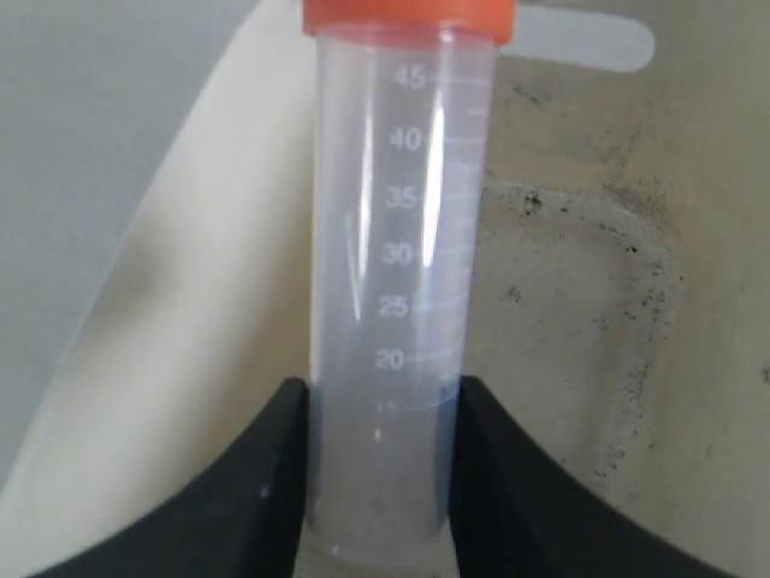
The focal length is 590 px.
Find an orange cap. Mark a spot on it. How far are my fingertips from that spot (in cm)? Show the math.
Where the fingertips would meet: pixel (380, 422), depth ≈ 12.0 cm
Orange cap: pixel (496, 23), depth ≈ 9.2 cm
Forward = object depth - fingertip depth = 9.2 - 12.0 = -2.8 cm
Right of the fingertips ≈ 1.8 cm
Down from the fingertips ≈ -6.9 cm
Straight-line distance = √(forward² + right² + down²) = √((-2.8)² + 1.8² + (-6.9)²) = 7.7 cm
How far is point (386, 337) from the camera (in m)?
0.10
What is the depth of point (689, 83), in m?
0.19
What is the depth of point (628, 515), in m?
0.24
